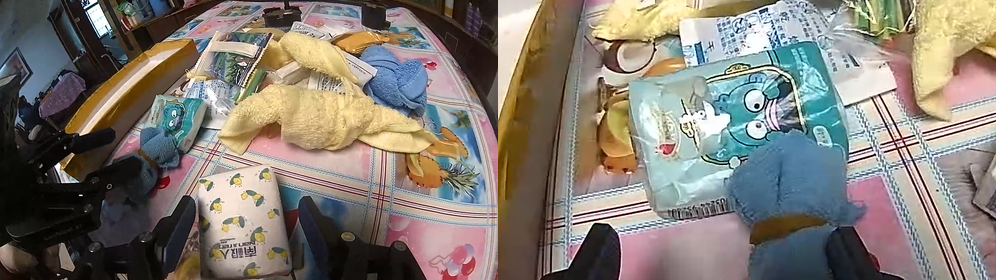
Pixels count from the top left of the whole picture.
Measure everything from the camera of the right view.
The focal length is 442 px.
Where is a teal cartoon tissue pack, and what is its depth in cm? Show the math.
Position in the image: (727, 119)
Edges: (639, 160), (840, 97)
Size in pixels = √((840 − 639)² + (160 − 97)²) = 211 px
Actual size ≈ 7.9 cm
Depth = focal length × actual size ÷ size in pixels = 442 × 7.9 ÷ 211 = 16.5 cm
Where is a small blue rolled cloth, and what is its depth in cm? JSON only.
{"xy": [789, 227], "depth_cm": 12.6}
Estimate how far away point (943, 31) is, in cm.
15.6
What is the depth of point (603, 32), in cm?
24.3
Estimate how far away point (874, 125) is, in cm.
17.8
